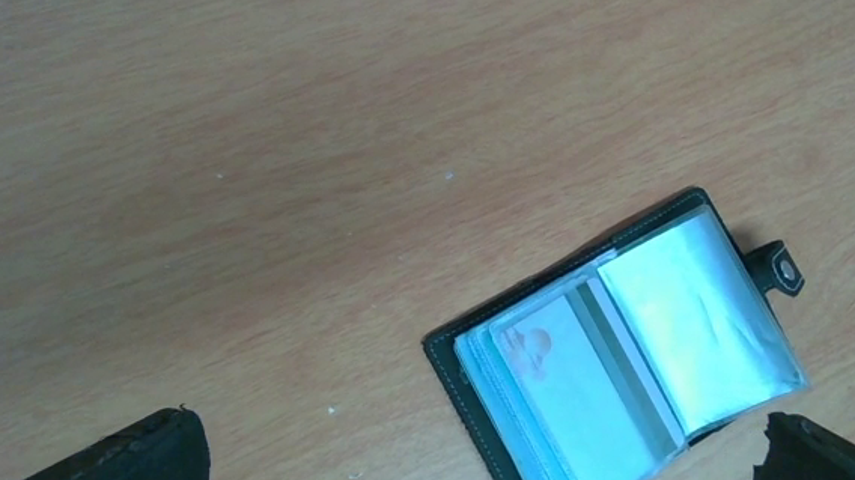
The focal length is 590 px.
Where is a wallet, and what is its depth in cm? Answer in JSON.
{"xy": [620, 354], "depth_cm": 26.2}
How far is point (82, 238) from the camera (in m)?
0.239
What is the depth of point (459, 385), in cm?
25.5
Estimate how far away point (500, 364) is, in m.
0.250
